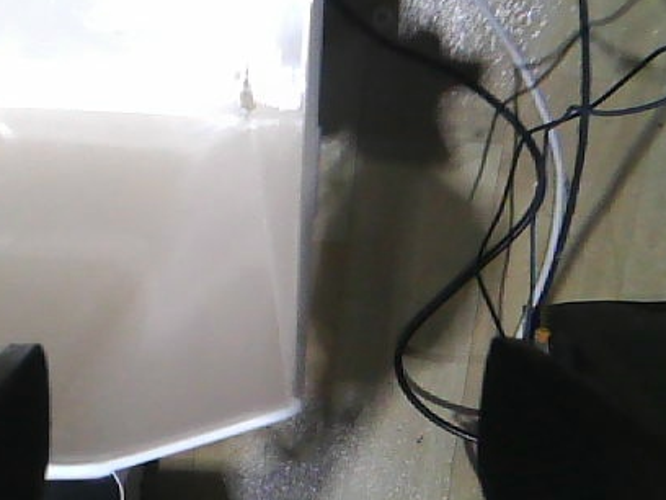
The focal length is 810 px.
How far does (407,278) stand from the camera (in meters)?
0.766

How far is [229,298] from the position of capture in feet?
1.043

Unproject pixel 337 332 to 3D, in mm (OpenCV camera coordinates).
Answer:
(4, 78, 777)

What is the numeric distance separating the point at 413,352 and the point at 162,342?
1.688ft

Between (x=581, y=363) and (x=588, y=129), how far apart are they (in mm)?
205

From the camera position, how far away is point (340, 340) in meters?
0.780

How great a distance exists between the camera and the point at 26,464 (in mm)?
107

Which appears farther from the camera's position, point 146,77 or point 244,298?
point 146,77

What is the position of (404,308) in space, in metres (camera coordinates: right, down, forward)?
(0.067, 0.054, 0.775)

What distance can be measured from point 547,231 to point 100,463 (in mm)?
587

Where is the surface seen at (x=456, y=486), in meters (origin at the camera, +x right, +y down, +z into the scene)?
(0.122, 0.234, 0.836)

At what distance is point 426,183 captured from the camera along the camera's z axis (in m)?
0.739

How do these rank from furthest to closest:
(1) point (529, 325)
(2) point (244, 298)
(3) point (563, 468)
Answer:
(1) point (529, 325)
(2) point (244, 298)
(3) point (563, 468)

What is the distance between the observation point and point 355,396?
0.800 meters

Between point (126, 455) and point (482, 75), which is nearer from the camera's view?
point (126, 455)

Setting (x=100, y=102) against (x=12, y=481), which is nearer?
(x=12, y=481)

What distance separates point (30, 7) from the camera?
62.4cm

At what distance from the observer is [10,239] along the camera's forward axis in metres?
0.378

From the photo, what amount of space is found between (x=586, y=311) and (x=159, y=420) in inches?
23.17

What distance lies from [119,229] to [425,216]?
401 millimetres

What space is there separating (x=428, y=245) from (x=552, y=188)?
0.121 metres

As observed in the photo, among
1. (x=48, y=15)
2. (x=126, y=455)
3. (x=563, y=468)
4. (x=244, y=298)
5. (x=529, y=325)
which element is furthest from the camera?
(x=529, y=325)

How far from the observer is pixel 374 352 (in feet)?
2.583
